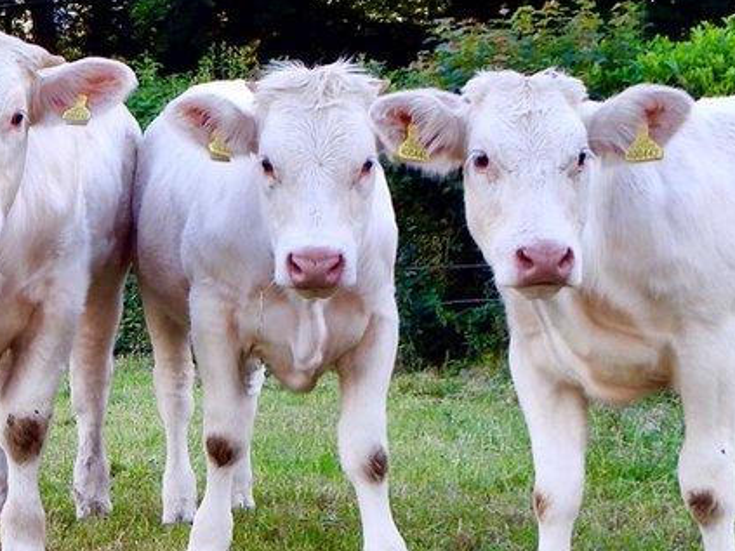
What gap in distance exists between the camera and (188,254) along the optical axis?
16.6ft

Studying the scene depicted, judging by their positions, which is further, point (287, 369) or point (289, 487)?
point (289, 487)

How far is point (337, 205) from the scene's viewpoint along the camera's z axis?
444 centimetres

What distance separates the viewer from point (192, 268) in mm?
5055

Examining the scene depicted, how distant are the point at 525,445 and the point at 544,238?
13.4 ft

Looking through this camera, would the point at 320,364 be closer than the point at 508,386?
Yes

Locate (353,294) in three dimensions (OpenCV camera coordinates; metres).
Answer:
(-0.05, 0.07, 4.90)

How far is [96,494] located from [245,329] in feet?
5.02

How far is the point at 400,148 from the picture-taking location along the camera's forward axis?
4273mm

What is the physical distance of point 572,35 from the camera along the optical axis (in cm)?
1009

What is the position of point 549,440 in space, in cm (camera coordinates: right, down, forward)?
(59, 53, 422)

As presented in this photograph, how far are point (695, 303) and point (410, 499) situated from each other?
7.85 feet

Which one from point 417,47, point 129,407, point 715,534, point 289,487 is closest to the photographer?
point 715,534

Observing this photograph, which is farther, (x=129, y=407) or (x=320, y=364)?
(x=129, y=407)

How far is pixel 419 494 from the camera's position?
6.14 meters

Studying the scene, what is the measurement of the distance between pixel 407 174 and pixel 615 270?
22.8 feet

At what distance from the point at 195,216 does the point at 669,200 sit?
6.41 feet

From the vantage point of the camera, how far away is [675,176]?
4205 mm

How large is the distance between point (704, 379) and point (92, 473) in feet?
10.2

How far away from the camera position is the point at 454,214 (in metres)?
11.1

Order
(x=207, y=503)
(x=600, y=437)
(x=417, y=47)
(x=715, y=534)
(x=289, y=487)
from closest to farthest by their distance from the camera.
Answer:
(x=715, y=534)
(x=207, y=503)
(x=289, y=487)
(x=600, y=437)
(x=417, y=47)

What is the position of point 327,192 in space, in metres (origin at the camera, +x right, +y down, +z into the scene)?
(-0.14, -0.29, 4.44)

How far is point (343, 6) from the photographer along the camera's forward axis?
2253 cm
